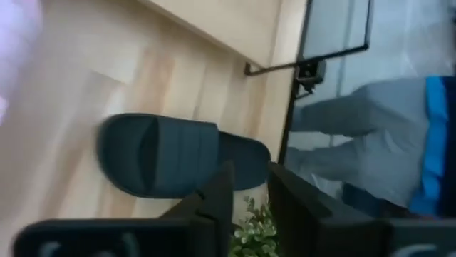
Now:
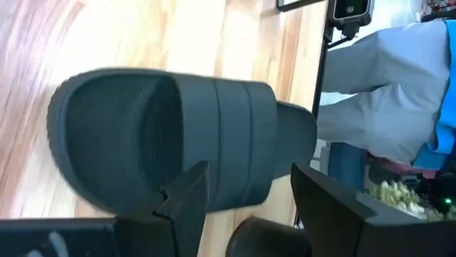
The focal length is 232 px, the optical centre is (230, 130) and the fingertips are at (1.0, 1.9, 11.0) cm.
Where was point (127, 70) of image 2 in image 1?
[137, 114]
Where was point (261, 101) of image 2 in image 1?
[206, 132]
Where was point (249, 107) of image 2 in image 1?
[199, 135]
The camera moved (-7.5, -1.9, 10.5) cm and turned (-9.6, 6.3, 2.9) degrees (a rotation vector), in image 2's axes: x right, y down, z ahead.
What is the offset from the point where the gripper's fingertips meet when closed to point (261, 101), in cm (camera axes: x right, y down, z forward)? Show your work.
In image 1: (206, 132)
Lens distortion: small
Without the rotation = (206, 132) rotated by (9.6, -6.3, -2.9) degrees = (178, 94)
Disparity in x = 178 - 261 = -83 px
Pixels from centre = 178 - 230 = -52 px
Depth = (focal length × move right - pixels from centre × move ahead) / disparity = (232 × (-7.5) - (-52) × 10.5) / (-83) = (-1740 - (-546)) / (-83) = -1194 / (-83) = 14.4 cm
Right of the camera = (x - centre x) × depth / focal length = (261 - 230) × 14.4 / 232 = 1.9 cm
Down from the camera = (y - centre y) × depth / focal length = (101 - 130) × 14.4 / 232 = -1.8 cm
From the fingertips = (right, down, depth) - fingertips = (1.9, -1.8, 14.4) - (1.0, 1.9, 11.0) = (0.9, -3.7, 3.4) cm
Is that point where the fingertips would close? no
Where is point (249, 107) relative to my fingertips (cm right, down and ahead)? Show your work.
In image 1: (199, 135)
Lens distortion: small
Without the rotation = (199, 135) rotated by (9.6, -6.3, -2.9) degrees = (171, 98)
Disparity in x = 171 - 249 = -78 px
Pixels from centre = 171 - 230 = -59 px
Depth = (focal length × move right - pixels from centre × move ahead) / disparity = (232 × (-7.5) - (-59) × 10.5) / (-78) = (-1740 - (-619.5)) / (-78) = -1120.5 / (-78) = 14.4 cm
Right of the camera = (x - centre x) × depth / focal length = (249 - 230) × 14.4 / 232 = 1.2 cm
Down from the camera = (y - centre y) × depth / focal length = (107 - 130) × 14.4 / 232 = -1.4 cm
From the fingertips = (right, down, depth) - fingertips = (1.2, -1.4, 14.4) - (1.0, 1.9, 11.0) = (0.2, -3.3, 3.4) cm
Is that point where the fingertips would close? no
